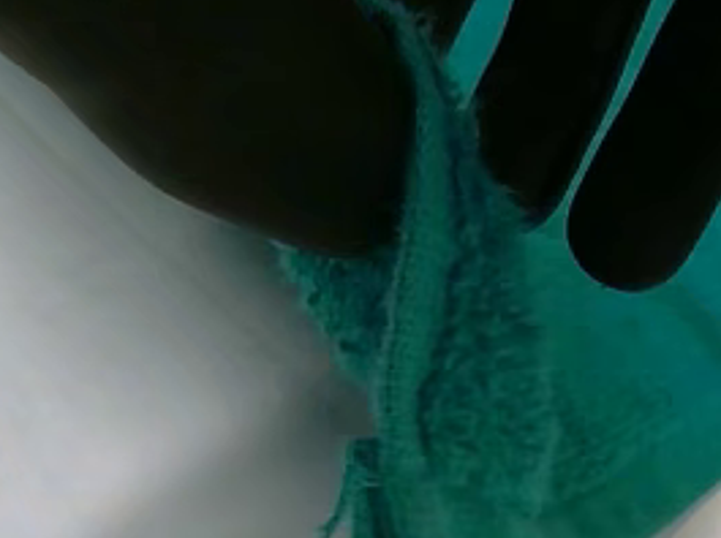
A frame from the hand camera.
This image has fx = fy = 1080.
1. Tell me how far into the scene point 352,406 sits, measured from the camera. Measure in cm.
I'd say 22.2 cm.
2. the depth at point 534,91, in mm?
Maybe 137 mm.
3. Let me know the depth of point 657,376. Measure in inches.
It's about 10.3 in away.
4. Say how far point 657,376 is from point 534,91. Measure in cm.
Around 14.3 cm, point to point.
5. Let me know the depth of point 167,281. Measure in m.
Somewhere near 0.230 m.
